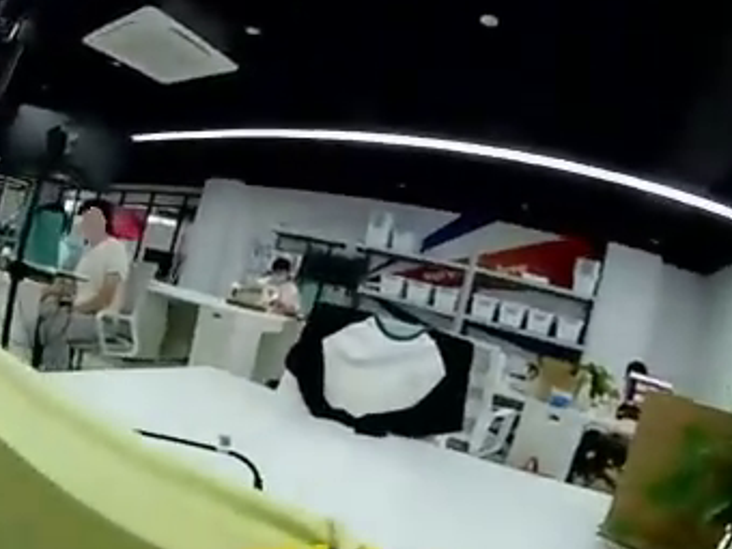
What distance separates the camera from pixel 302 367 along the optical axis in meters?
1.131

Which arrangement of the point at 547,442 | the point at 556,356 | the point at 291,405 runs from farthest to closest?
the point at 556,356, the point at 547,442, the point at 291,405

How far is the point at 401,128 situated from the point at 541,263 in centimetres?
224.6

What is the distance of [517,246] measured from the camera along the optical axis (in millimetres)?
5114

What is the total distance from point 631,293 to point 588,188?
126.7 centimetres

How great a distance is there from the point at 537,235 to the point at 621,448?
2703 mm

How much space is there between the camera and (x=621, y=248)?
4.661 metres

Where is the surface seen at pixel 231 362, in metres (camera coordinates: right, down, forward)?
(-1.070, 0.687, 3.450)

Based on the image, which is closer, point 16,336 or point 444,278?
point 16,336

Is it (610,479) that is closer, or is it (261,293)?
(610,479)

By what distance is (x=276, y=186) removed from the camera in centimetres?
608.2

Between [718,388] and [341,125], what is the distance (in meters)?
4.368

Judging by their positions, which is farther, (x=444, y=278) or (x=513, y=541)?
(x=444, y=278)

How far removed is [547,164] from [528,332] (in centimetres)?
199.3

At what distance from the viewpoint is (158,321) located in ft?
12.737

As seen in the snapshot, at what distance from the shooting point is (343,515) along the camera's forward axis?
1.653ft

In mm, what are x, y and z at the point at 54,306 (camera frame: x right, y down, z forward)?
(-1609, 111, 1960)

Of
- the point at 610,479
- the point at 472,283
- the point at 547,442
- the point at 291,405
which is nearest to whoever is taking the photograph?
the point at 291,405

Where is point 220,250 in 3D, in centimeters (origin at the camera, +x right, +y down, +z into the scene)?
(-198.3, -35.9, 603.0)

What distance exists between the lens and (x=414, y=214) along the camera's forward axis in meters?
5.563

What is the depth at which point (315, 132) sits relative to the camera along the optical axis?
13.388ft

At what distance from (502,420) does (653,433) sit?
1806mm

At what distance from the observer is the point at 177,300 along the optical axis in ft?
12.303
